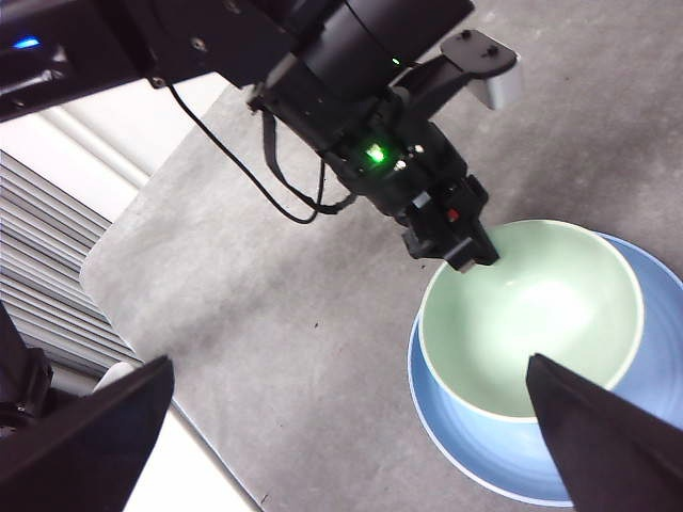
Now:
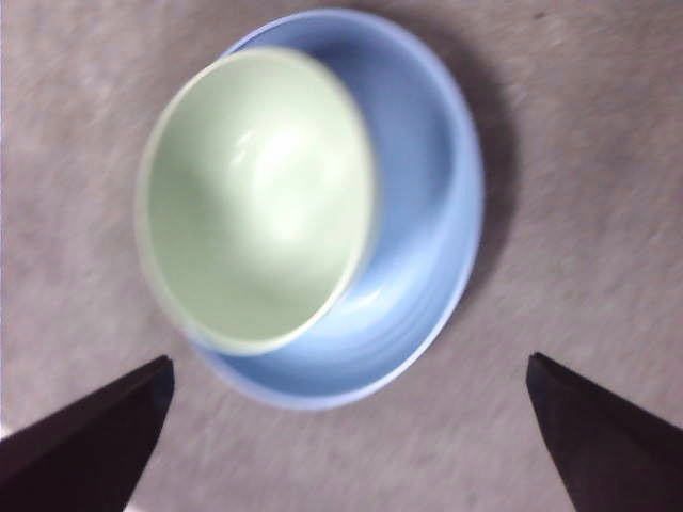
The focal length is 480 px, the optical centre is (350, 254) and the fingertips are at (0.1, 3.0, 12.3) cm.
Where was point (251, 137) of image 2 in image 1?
[527, 273]
